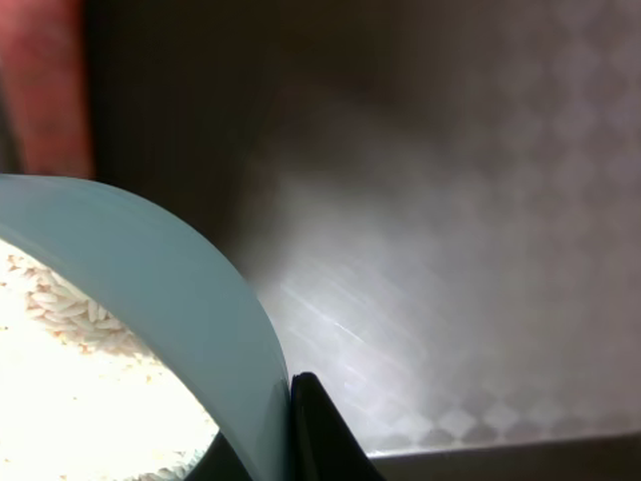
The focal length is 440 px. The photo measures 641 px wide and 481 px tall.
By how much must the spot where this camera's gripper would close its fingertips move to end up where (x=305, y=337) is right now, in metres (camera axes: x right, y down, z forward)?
(0.003, 0.004, 0.075)

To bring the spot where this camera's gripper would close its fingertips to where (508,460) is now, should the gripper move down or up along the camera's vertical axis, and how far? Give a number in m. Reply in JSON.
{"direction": "down", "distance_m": 0.058}

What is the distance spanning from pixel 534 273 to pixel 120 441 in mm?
146

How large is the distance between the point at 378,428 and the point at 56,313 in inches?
5.29

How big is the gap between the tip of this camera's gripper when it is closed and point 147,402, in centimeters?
3.6

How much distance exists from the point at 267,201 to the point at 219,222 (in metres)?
0.019

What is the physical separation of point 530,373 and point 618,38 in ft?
0.393

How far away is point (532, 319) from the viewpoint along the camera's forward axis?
0.554 feet

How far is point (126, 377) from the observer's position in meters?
0.104

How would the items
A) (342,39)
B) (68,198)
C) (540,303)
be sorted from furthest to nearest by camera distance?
1. (540,303)
2. (342,39)
3. (68,198)

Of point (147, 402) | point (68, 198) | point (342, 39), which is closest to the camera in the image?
point (68, 198)

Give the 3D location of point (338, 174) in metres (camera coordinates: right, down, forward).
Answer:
(0.006, -0.023, 0.151)

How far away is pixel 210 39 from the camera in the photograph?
138 mm

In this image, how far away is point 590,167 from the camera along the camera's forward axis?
15.2 centimetres

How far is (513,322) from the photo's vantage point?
0.555ft

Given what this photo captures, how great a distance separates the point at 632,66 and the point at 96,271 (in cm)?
16.5

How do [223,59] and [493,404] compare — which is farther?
[493,404]

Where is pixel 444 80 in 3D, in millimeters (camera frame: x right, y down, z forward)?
(39, -51, 143)

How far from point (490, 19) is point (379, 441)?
163mm

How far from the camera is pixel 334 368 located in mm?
174

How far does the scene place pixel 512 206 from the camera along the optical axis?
156mm

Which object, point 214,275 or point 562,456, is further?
point 562,456

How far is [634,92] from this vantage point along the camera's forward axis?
0.477 feet

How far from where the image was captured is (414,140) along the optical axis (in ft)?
0.488

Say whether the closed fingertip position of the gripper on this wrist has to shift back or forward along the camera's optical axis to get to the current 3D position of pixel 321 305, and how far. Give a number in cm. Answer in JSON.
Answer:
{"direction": "forward", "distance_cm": 7.1}

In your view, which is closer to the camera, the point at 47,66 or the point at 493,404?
the point at 47,66

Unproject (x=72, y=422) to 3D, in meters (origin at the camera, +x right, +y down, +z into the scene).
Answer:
(-0.064, 0.047, 0.106)
